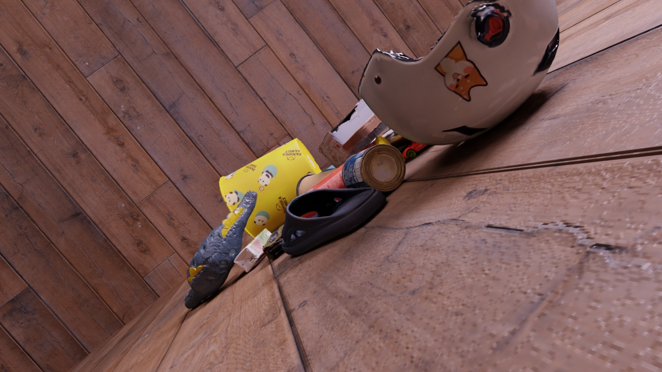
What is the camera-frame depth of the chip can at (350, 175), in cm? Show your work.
Edge pixels: (298, 185), (402, 180)
True size across the line of sight ≈ 19.7 cm
Apparent size = √((402 − 298)² + (185 − 180)²) = 104 px
Focal length ≈ 470 px
Distance from the camera = focal length × true size / apparent size = 470 × 19.7 / 104 = 89.0 cm
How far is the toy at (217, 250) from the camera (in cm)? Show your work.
Edge pixels: (249, 191), (190, 309)
True size across the line of sight ≈ 30.8 cm
Apparent size = √((249 − 190)² + (309 − 191)²) = 132 px
Distance from the camera = focal length × true size / apparent size = 470 × 30.8 / 132 = 109.7 cm
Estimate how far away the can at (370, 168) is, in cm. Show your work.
Edge pixels: (342, 168), (405, 168)
True size across the line of sight ≈ 10.3 cm
Apparent size = 405 − 342 = 63 px
Distance from the camera = focal length × true size / apparent size = 470 × 10.3 / 63 = 76.8 cm
